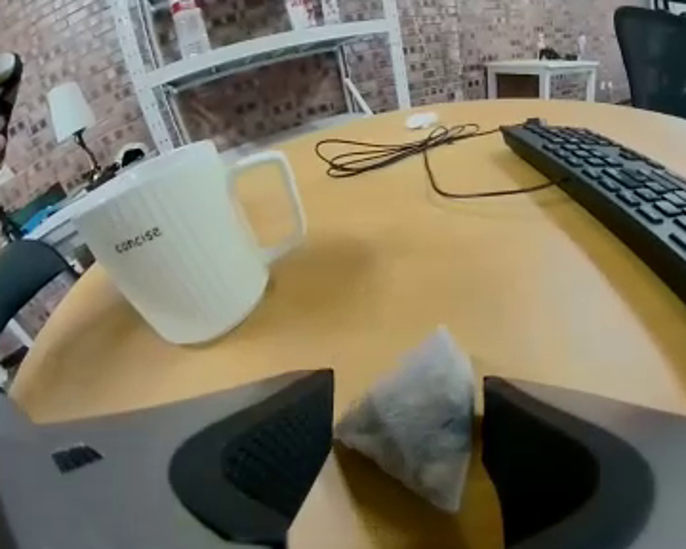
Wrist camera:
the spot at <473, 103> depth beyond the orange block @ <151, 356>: can't see any orange block
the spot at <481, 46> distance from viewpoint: 151.3 cm
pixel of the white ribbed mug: <180, 254>
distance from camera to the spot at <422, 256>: 17.8 cm
